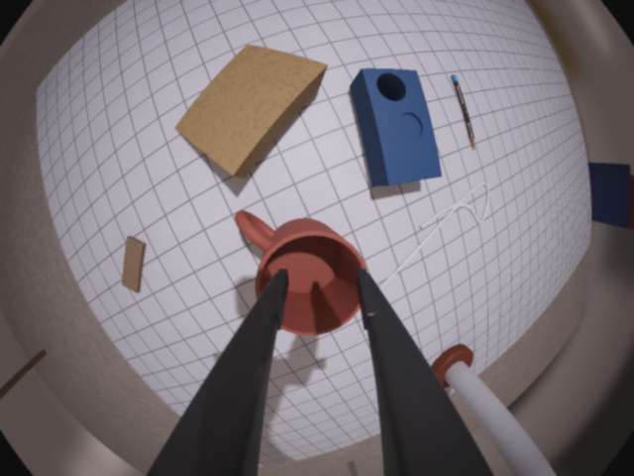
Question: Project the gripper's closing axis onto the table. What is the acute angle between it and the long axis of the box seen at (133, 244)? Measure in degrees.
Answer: 67

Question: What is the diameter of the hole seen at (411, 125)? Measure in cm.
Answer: 2.7

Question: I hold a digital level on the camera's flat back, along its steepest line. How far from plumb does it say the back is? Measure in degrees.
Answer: 76

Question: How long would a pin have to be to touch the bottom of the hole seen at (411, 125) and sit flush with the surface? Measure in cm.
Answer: 0.3

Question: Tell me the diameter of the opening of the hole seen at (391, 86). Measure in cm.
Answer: 3.1

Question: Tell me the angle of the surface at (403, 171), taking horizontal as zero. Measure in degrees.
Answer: 0

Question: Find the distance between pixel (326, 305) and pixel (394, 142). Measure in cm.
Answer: 16.2

